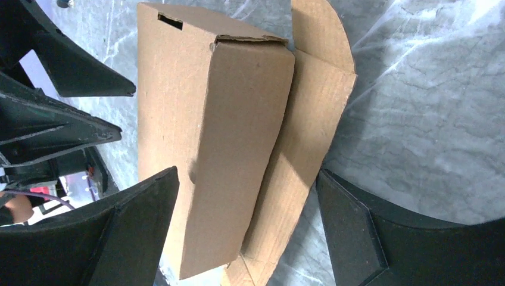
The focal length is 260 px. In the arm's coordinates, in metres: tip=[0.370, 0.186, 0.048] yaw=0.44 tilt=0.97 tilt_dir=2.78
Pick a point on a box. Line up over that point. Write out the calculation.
Box: at (216, 65)
Where the gripper would land: (279, 163)
Error right in the picture ≈ 0.003 m
Error up in the picture ≈ 0.060 m
Picture right, in the arm's axes = (cos(yaw), sin(yaw)) = (cos(0.44), sin(0.44)) = (0.905, 0.426)
Picture up, in the arm's axes = (-sin(yaw), cos(yaw)) = (-0.426, 0.905)
Move = error right × picture right + error up × picture up = 0.003 × (0.905, 0.426) + 0.060 × (-0.426, 0.905) = (-0.023, 0.056) m
Goal = tip + move = (0.370, 0.186) + (-0.023, 0.056) = (0.347, 0.242) m
Distance to move = √((-0.023)² + 0.056²) = 0.061 m
Lined up already (within 0.02 m)? 0.061 ≥ 0.02, so no
